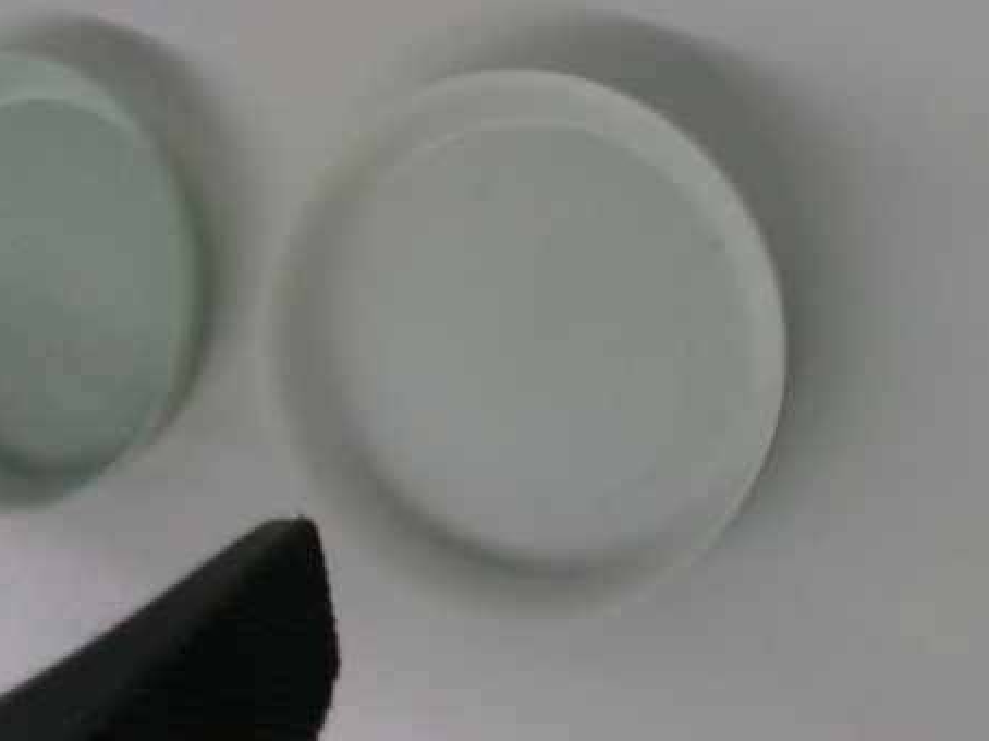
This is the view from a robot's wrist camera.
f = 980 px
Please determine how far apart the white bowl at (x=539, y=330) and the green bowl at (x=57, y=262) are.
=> 21.5 cm
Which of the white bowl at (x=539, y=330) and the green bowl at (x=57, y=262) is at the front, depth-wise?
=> the white bowl
